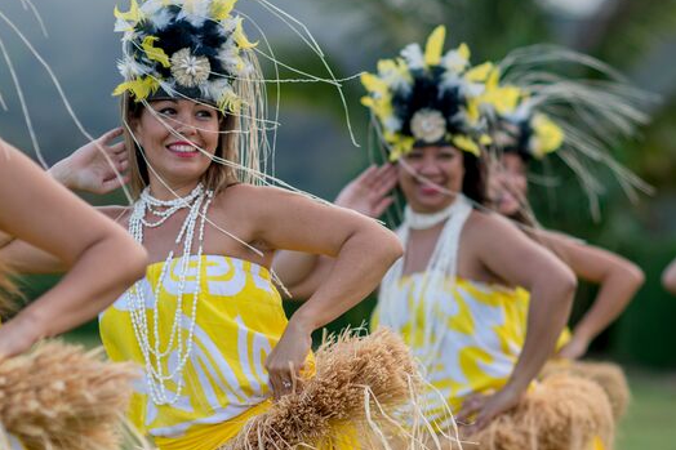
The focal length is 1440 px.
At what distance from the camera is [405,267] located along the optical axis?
4486 millimetres

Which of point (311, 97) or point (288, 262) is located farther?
point (311, 97)

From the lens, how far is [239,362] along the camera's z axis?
3.14 m

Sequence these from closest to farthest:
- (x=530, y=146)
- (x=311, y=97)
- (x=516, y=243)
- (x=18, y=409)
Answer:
1. (x=18, y=409)
2. (x=516, y=243)
3. (x=530, y=146)
4. (x=311, y=97)

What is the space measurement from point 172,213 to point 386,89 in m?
1.54

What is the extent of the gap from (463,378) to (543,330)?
316 mm

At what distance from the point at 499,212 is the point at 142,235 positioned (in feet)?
6.22

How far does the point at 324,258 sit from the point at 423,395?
582 millimetres

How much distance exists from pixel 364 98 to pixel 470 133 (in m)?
0.41

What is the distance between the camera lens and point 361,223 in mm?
3139

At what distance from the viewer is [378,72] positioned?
4813mm

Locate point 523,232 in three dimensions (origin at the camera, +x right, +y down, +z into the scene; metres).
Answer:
(0.58, 0.02, 4.54)

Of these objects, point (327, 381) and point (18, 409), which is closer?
point (18, 409)

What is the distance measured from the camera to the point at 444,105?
4.51 m

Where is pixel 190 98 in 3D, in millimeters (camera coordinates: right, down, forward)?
(-330, -282, 3236)

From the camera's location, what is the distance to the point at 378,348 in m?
3.15

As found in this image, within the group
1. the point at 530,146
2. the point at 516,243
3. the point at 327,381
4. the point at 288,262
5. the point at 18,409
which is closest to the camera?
the point at 18,409

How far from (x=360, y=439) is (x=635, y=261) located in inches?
608

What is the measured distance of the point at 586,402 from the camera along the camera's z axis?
180 inches

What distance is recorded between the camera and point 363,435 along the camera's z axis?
3.14 meters

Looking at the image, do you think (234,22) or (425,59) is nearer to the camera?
(234,22)

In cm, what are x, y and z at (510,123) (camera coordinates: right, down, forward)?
(68, -40, 572)

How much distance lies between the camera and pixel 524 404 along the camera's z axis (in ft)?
14.2
